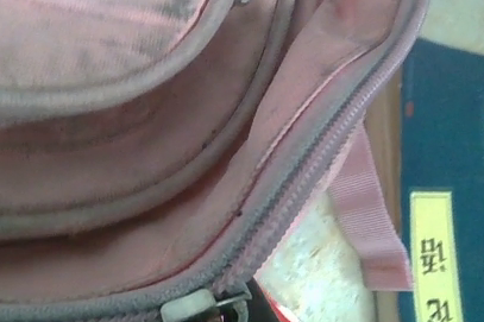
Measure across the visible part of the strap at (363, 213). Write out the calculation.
True size ~ 2.2 cm
Edges: (339, 222), (384, 207)
Apparent size = sqrt((384 - 339)**2 + (222 - 207)**2) = 47 px
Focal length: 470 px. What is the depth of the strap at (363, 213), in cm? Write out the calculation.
Distance from the camera = focal length * true size / apparent size = 470 * 2.2 / 47 = 22.0 cm
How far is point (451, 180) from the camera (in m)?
0.245
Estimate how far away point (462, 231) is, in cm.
24.2
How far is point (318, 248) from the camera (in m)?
0.221
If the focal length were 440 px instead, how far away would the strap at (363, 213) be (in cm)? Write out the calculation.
Distance from the camera = focal length * true size / apparent size = 440 * 2.2 / 47 = 20.6 cm
